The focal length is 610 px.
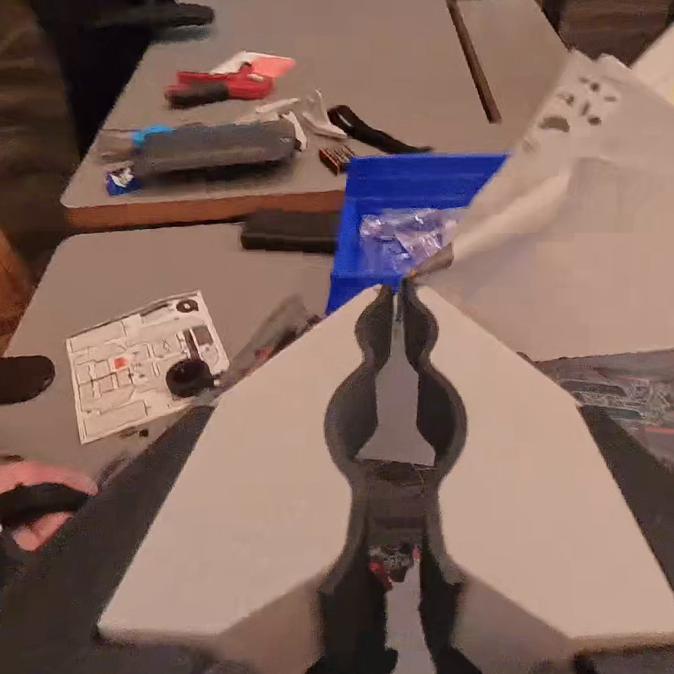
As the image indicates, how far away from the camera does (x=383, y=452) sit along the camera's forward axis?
460 millimetres

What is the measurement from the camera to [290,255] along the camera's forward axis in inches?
30.14

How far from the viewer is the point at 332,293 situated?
583 millimetres

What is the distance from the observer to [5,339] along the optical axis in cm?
92.1

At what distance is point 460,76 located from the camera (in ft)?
3.309

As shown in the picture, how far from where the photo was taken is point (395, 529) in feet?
1.439

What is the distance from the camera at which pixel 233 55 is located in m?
1.145

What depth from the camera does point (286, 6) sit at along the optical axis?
1317 mm

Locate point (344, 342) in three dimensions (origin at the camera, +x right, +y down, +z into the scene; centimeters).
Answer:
(0.2, 0.1, 11.0)

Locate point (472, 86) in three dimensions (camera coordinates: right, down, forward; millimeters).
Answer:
(224, -404, 979)

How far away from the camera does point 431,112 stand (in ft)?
3.043
